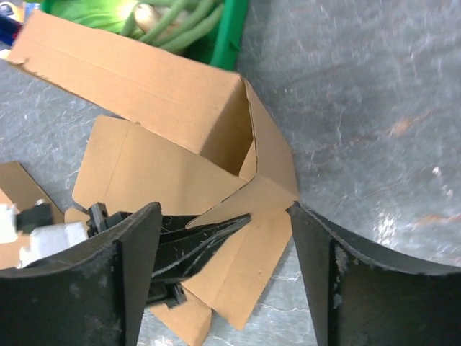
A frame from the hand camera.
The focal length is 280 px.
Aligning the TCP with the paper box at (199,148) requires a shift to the left.
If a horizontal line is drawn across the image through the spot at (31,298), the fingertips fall above it.
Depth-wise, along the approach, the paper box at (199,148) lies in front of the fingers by 4.9 cm.
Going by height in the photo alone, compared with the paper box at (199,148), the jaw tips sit lower.
